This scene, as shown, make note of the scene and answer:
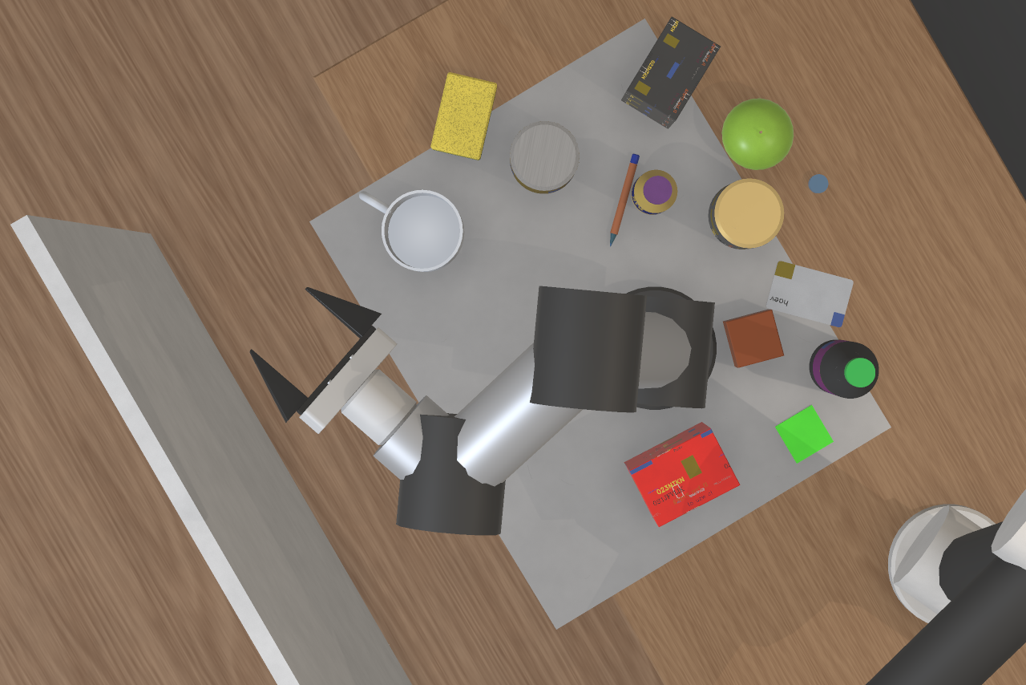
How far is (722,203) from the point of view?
10.437ft

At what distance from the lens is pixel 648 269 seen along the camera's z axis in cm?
329.2

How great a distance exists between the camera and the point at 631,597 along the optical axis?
3.299 m

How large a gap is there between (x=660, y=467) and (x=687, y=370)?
119 millimetres

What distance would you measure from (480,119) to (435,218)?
4.79 inches

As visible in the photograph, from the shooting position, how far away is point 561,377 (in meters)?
2.794

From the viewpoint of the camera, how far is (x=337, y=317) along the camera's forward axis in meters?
2.933

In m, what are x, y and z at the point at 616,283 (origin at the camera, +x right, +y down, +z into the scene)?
(0.113, -0.065, 3.293)

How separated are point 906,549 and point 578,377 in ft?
2.071

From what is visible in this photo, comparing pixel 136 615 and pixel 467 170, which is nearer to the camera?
pixel 467 170

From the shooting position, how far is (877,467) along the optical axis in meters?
3.297

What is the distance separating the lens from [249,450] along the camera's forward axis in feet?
12.783

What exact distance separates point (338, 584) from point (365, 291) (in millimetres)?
830

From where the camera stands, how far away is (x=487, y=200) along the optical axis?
10.798ft

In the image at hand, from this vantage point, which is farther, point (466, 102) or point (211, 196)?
point (211, 196)

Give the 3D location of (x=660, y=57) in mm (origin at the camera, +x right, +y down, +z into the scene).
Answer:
(153, -297, 3130)
